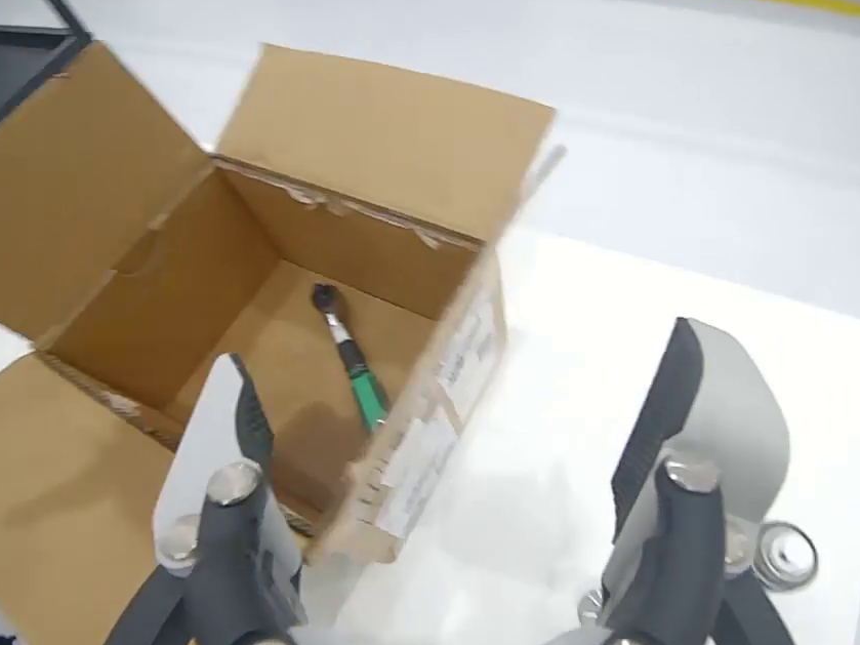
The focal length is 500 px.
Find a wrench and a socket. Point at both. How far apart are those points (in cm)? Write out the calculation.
Wrench: at (350, 363), depth ≈ 48.9 cm
Socket: at (784, 554), depth ≈ 29.4 cm
Difference across the image ≈ 32.7 cm
Depth difference = 48.9 - 29.4 = 19.5 cm
Total distance = sqrt(difference across the image^2 + depth difference^2) = sqrt(32.7^2 + 19.5^2) = 38.1 cm
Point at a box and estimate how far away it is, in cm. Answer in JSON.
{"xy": [87, 187], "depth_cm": 39.5}
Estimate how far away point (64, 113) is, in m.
0.376
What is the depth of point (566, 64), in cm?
168.0
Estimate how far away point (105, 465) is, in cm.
31.0
